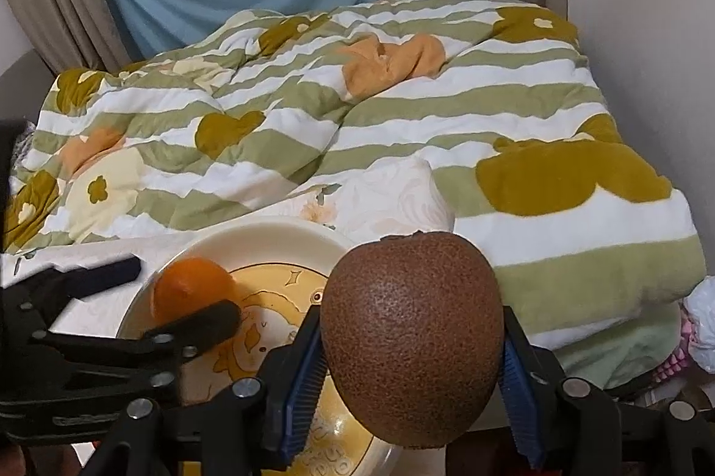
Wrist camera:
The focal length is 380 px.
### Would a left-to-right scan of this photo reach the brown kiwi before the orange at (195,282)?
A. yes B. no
B

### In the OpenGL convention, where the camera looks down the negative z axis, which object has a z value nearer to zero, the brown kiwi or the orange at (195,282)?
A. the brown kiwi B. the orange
A

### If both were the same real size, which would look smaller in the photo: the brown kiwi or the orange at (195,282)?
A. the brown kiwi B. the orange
B

